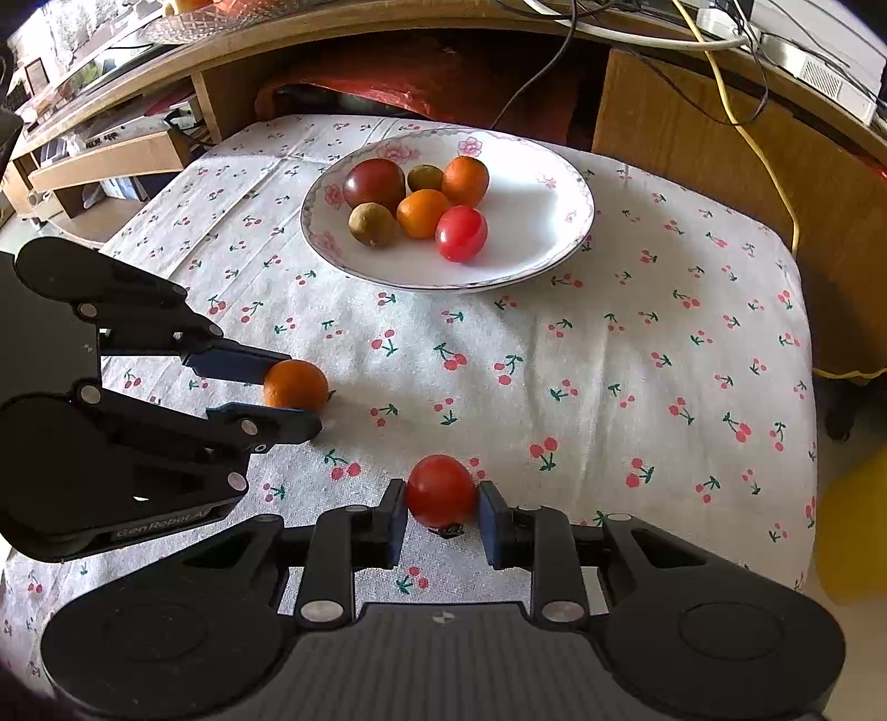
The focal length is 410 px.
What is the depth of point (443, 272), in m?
0.230
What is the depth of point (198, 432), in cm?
11.6
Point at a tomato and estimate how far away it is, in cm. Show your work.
Position in the image: (442, 490)
Opposite edges: (442, 455), (442, 528)
Span in the image = 528 - 455 = 73 px
Physical span ≈ 2.5 cm
Distance = focal length × physical span / span in the image = 410 × 2.5 / 73 = 14.0 cm
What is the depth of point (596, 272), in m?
0.233
